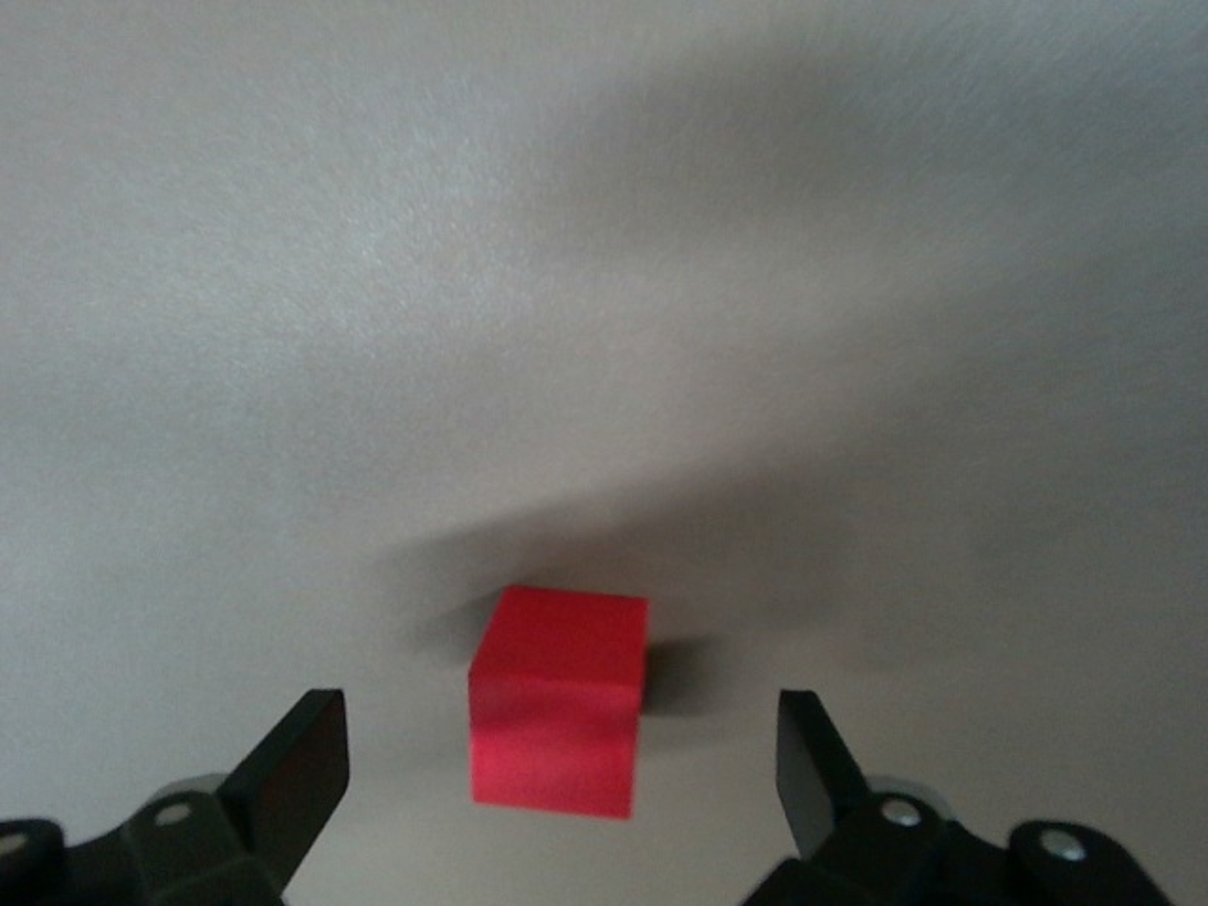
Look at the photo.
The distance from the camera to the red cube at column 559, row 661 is 0.149 m.
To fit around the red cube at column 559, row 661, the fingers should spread 0.034 m.
